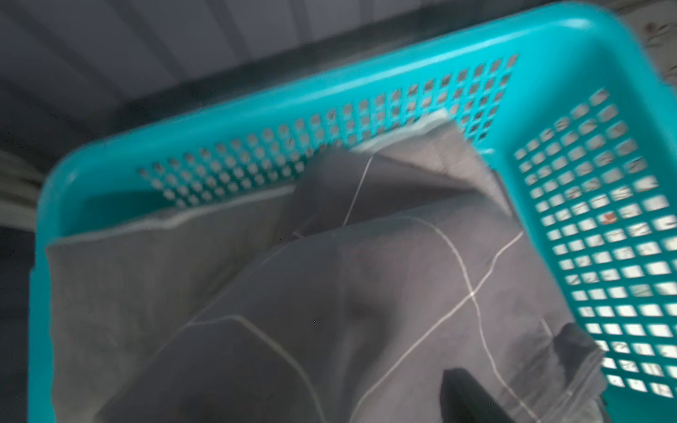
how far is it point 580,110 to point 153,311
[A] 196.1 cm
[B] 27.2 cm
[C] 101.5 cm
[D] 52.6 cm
B

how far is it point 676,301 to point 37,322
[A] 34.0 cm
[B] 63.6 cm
A

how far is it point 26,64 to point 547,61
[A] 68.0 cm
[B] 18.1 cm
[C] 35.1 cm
C

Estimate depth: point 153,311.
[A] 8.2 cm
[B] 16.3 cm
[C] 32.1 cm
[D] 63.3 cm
B

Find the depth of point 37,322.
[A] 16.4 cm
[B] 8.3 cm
A

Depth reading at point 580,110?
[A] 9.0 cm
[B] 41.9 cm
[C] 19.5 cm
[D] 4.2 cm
C

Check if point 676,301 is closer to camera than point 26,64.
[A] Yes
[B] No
A

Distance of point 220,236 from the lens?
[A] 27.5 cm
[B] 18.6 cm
B

